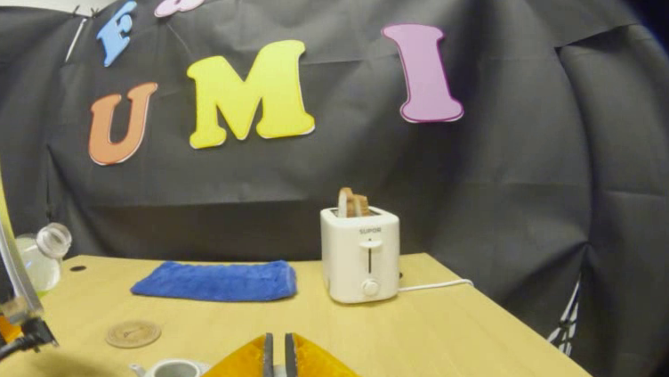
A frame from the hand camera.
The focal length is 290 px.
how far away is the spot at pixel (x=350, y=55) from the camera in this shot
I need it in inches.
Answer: 26.5 inches
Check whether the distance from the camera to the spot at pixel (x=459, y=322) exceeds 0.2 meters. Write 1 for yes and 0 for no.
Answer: 1
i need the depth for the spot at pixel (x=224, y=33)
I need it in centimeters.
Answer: 71.8 centimeters
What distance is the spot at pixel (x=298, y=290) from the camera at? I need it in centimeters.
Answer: 52.4 centimeters
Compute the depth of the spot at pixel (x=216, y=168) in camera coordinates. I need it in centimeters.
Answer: 70.5 centimeters
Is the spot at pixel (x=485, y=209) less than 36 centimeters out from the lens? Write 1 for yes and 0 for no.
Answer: 0
